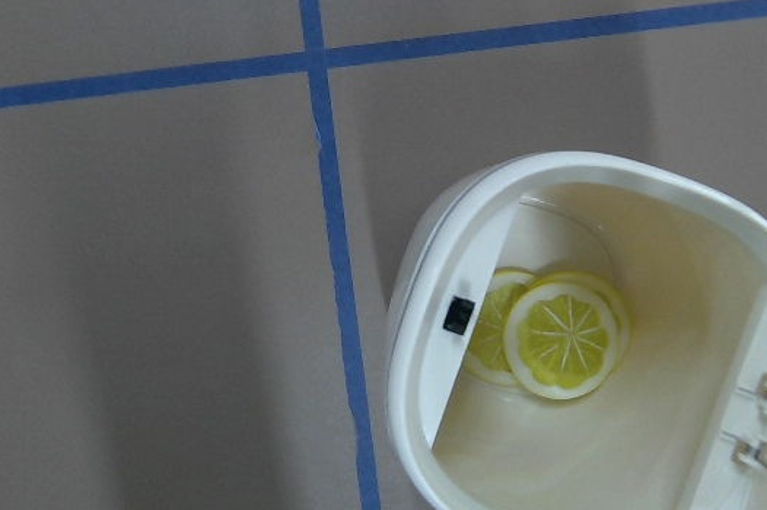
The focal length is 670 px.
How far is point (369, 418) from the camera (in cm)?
35.0
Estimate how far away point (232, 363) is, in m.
0.346
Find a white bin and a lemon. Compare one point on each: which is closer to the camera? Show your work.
White bin: at (713, 446), depth ≈ 22.5 cm
Lemon: at (486, 360), depth ≈ 34.3 cm
Compare the depths: 22.5 < 34.3
Answer: white bin
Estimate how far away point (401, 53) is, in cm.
34.3
